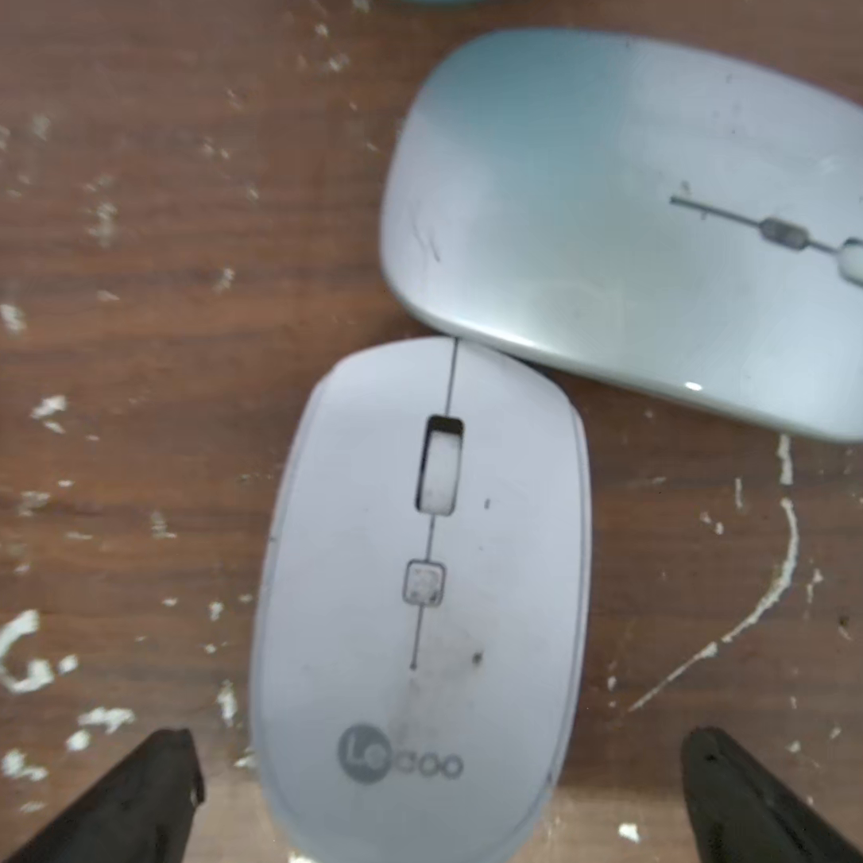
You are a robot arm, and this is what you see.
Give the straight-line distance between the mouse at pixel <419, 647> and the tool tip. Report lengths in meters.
Roughly 0.023m
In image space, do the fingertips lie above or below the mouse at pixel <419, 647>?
Below
